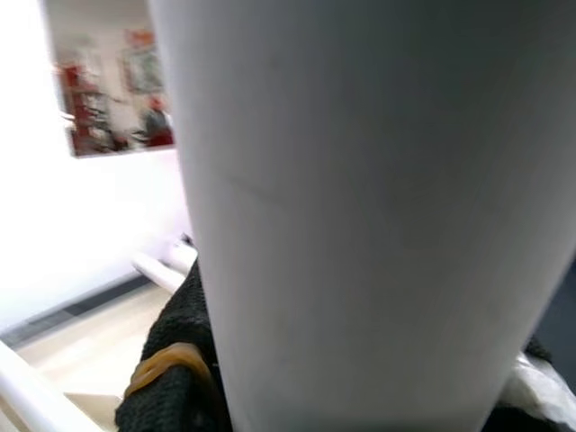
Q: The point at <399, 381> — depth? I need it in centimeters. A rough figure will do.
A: approximately 5 centimeters
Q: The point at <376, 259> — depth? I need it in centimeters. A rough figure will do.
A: approximately 4 centimeters
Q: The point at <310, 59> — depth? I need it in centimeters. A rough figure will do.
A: approximately 4 centimeters
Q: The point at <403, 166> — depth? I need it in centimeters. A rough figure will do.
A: approximately 4 centimeters
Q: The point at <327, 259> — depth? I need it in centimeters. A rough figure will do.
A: approximately 4 centimeters
